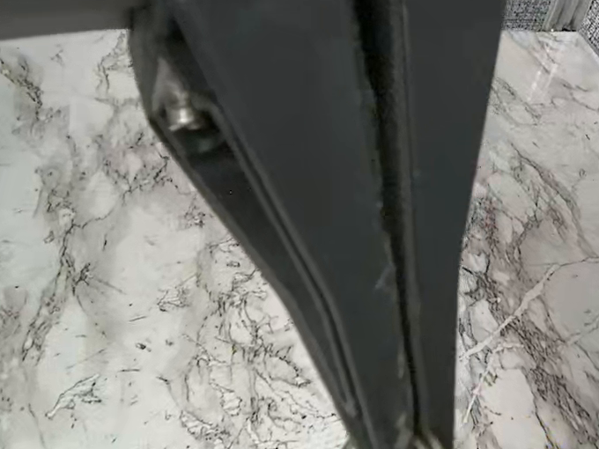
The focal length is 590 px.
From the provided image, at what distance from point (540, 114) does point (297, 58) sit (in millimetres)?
620

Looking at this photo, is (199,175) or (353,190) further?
(199,175)

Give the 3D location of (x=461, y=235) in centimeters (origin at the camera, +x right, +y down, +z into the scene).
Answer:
(2.6, 0.2, 9.2)

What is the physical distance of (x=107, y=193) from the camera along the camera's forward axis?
0.516 metres

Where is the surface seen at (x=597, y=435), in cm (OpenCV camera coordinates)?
(21.2, 14.4, 39.7)

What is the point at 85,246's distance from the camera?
486 millimetres

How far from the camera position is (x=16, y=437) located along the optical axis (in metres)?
0.402

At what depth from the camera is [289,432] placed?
1.316 feet

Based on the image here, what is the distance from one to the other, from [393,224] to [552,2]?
32.82 inches

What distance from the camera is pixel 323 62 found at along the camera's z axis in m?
0.078

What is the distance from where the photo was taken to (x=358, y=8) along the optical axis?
0.088m

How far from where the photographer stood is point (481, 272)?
48.3cm

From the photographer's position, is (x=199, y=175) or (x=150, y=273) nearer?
(x=199, y=175)

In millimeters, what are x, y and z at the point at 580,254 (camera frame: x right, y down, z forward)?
(253, 28, 498)

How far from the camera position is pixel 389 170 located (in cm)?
8.9

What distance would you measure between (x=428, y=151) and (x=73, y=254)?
1.404 ft

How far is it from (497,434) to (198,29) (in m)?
0.390

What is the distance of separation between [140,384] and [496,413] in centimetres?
23.0

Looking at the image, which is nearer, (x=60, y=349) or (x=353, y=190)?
(x=353, y=190)

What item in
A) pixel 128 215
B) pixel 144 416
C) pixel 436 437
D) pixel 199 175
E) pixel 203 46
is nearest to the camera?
pixel 203 46

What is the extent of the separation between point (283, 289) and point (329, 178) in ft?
0.116

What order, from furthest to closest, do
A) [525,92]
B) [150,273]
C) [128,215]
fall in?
[525,92], [128,215], [150,273]

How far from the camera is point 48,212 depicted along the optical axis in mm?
503
